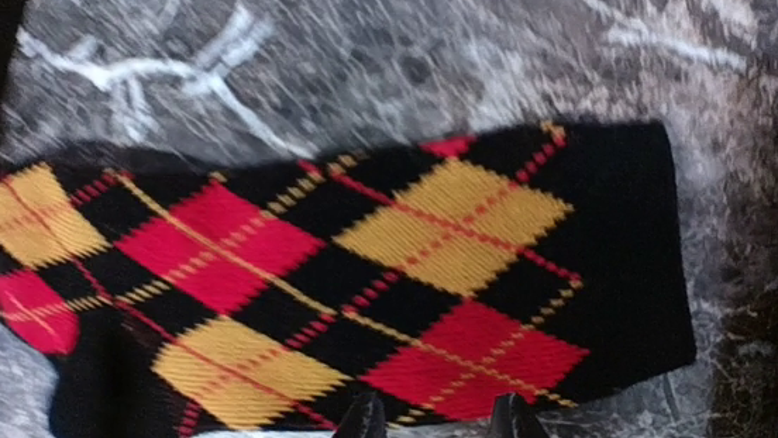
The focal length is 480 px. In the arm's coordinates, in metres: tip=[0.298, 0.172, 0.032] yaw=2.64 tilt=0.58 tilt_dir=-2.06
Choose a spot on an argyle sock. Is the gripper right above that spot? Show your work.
Argyle sock: pixel (448, 275)
Spot straight below the gripper: (440, 386)
Gap right in the picture: about 0.002 m
Gap up in the picture: about 0.029 m
Picture right, in the arm's axes = (cos(yaw), sin(yaw)) = (cos(2.64), sin(2.64)) = (-0.877, 0.481)
Picture up, in the arm's axes = (-sin(yaw), cos(yaw)) = (-0.481, -0.877)
Move = gap right * picture right + gap up * picture up = 0.002 * (-0.877, 0.481) + 0.029 * (-0.481, -0.877) = (-0.016, -0.024) m
New position = tip + move = (0.298, 0.172) + (-0.016, -0.024) = (0.282, 0.148) m
Length of the move = sqrt((-0.016)^2 + (-0.024)^2) = 0.029 m
Lined up (within 0.02 m)? 0.029 >= 0.02, so no
